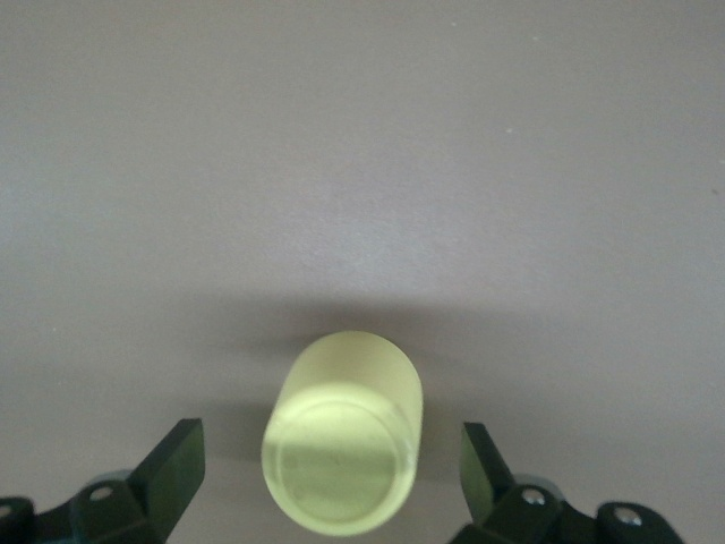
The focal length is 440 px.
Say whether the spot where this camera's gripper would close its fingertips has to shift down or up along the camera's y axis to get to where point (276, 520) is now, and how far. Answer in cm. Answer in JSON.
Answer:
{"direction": "down", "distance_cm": 7.6}

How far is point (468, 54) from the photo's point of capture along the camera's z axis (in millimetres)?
240

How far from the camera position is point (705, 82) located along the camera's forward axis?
235 millimetres

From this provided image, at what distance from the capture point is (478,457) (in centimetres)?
12.4

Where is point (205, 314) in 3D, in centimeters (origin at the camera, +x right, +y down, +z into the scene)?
(-8.8, 2.3, 24.2)

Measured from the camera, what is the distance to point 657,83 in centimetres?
23.6

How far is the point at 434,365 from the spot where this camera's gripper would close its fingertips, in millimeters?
89

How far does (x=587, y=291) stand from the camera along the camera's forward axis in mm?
236

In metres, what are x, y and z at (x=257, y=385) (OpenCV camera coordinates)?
(-0.059, 0.062, 0.241)

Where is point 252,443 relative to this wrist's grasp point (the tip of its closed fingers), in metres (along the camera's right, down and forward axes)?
(-0.052, 0.034, 0.076)

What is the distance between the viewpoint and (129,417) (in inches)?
9.55

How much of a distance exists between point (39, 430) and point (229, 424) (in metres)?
0.11

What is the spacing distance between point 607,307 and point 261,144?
209 millimetres

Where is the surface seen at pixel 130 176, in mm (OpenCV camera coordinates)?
(-132, -55, 244)

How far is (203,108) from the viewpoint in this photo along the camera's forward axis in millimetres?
244

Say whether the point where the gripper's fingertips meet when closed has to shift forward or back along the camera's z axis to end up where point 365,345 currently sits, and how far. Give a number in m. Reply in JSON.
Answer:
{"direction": "forward", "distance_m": 0.047}

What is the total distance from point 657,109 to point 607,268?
0.298 ft

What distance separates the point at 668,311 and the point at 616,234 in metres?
0.05

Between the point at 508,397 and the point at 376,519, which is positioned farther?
the point at 508,397

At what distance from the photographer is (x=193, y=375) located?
0.24 metres

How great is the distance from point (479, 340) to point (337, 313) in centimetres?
7.9

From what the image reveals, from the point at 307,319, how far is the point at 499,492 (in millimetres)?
147

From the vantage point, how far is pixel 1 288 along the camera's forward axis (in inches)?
9.67

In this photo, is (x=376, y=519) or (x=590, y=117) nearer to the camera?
(x=376, y=519)

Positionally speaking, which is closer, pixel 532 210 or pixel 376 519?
pixel 376 519
